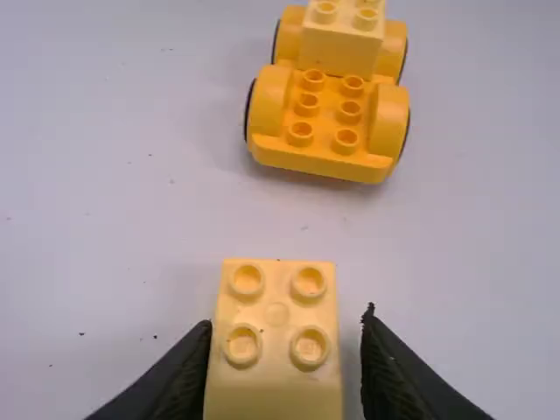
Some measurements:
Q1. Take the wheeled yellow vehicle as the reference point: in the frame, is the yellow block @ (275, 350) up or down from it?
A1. Down

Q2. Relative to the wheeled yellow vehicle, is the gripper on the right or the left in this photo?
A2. Left

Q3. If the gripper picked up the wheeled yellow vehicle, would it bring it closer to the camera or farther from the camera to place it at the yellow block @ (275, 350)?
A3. Closer

